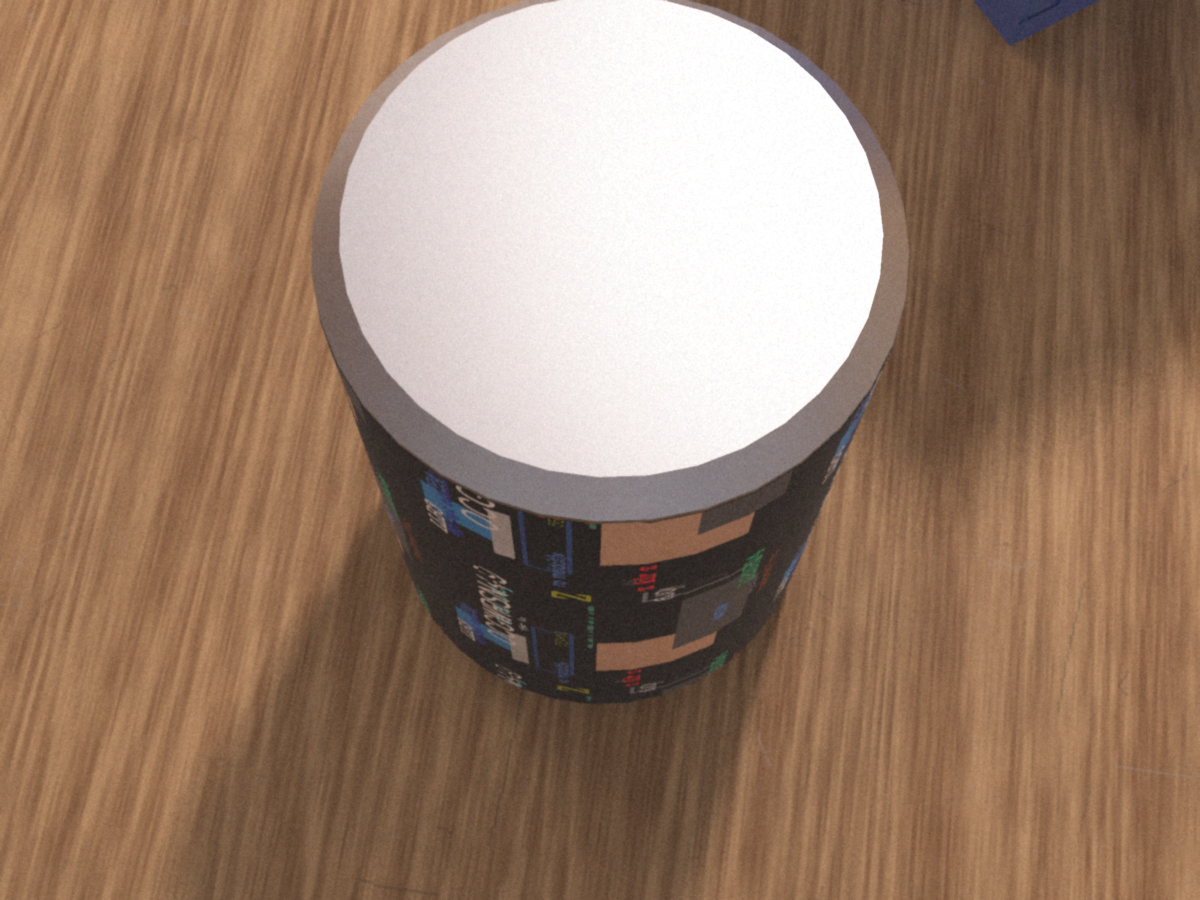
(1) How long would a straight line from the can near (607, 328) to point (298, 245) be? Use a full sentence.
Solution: The real-world distance between the can near (607, 328) and point (298, 245) is approximately 0.14 m.
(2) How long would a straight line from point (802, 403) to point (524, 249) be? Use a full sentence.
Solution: The real-world distance between point (802, 403) and point (524, 249) is approximately 0.04 m.
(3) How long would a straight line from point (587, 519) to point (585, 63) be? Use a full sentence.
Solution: The real-world distance between point (587, 519) and point (585, 63) is approximately 0.06 m.
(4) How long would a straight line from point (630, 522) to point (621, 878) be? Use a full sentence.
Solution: The real-world distance between point (630, 522) and point (621, 878) is approximately 0.11 m.
